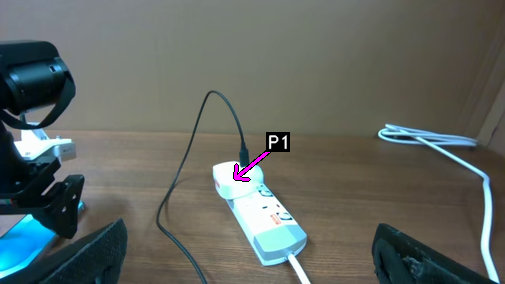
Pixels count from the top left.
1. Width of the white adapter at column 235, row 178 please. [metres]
0.065 metres
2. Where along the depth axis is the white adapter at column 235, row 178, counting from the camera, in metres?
0.363 metres
